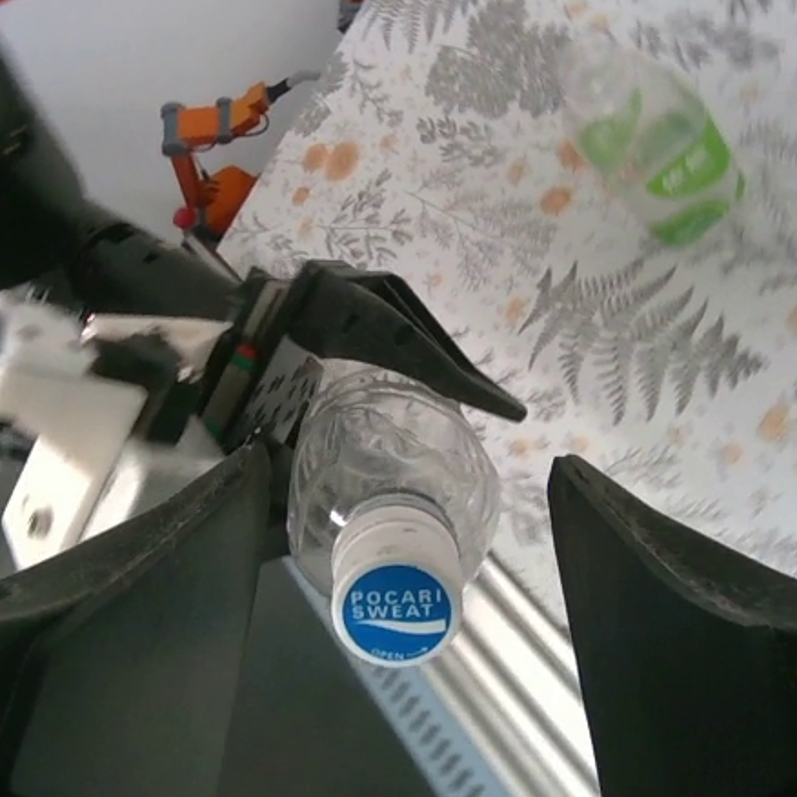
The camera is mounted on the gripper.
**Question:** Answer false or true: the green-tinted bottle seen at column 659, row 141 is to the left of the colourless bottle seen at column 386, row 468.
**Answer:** false

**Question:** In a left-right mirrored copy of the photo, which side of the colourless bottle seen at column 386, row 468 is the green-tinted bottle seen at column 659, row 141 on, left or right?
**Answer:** left

